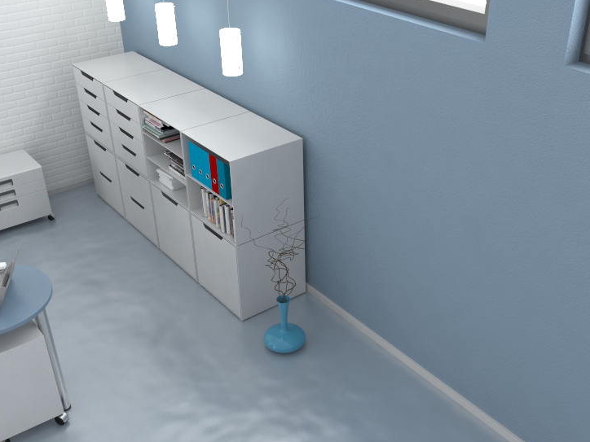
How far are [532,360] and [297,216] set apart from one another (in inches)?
70.3

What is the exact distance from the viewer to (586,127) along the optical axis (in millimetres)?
2823

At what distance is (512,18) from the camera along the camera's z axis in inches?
116

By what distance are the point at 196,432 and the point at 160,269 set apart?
167cm

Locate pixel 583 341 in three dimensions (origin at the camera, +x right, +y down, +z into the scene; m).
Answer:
(1.28, 0.54, 3.16)

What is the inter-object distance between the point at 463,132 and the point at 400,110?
1.38 feet

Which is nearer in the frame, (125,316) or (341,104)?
(341,104)

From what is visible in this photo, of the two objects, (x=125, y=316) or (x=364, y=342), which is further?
(x=125, y=316)

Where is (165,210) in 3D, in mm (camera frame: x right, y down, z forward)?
(-913, -73, 5153)

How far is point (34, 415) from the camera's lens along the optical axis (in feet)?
12.5

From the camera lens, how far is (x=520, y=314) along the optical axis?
3.43 metres

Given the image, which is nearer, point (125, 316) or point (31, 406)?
point (31, 406)

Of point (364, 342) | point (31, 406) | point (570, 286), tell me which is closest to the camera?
point (570, 286)

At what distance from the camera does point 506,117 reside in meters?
3.13

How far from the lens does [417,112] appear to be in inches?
141

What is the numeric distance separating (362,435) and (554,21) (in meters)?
2.27

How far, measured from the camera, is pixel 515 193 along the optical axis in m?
3.22

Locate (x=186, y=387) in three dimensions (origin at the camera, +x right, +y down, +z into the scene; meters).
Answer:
(-0.63, 0.97, 4.18)

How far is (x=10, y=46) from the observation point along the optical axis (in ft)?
18.6

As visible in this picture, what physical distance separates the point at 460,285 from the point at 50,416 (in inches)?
90.3

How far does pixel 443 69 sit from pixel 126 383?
251cm

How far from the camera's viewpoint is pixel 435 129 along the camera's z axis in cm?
351

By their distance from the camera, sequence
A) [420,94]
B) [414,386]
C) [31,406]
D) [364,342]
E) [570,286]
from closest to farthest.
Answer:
[570,286]
[420,94]
[31,406]
[414,386]
[364,342]
